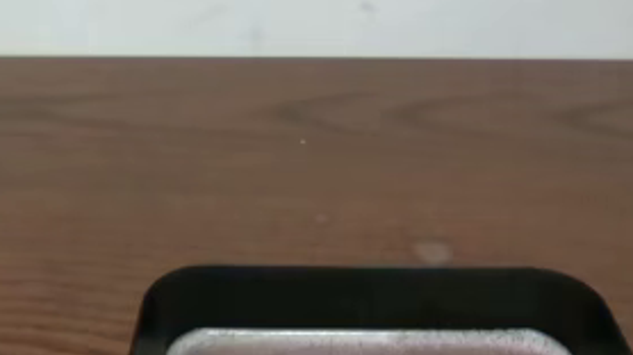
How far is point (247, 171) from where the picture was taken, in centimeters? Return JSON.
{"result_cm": 47.0}
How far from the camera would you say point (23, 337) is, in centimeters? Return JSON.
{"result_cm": 33.7}
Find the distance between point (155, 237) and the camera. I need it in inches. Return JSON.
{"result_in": 16.0}
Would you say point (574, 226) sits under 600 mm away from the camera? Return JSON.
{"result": true}
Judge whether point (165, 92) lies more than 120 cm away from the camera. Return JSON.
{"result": false}
